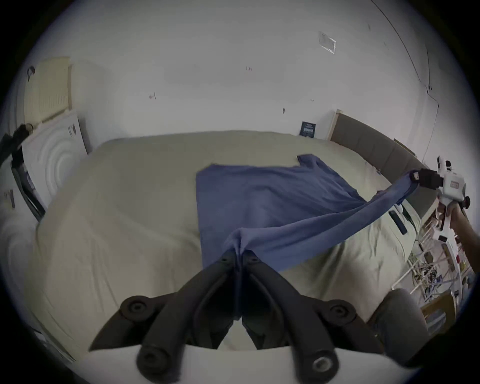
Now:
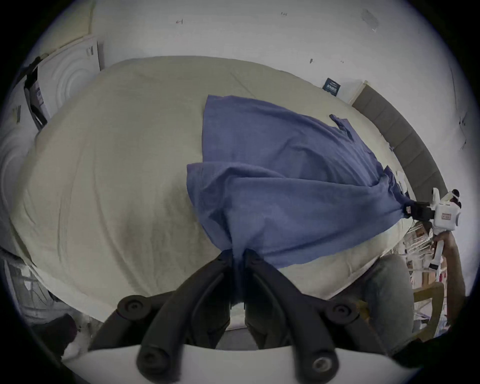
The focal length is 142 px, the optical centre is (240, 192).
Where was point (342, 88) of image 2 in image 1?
[318, 126]
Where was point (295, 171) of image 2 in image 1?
hidden
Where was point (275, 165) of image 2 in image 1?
hidden
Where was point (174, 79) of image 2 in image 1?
[158, 190]
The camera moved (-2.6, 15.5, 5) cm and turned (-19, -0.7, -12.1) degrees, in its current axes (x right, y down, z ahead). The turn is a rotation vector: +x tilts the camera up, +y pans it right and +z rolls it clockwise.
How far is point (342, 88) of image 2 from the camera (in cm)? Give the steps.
Match in image 1: (318, 126)
Lens distortion: too large to triangulate
Estimated depth ≈ 84.7 cm
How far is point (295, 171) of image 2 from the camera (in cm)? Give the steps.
Match in image 1: hidden, so can't triangulate
Estimated depth ≈ 22.0 cm
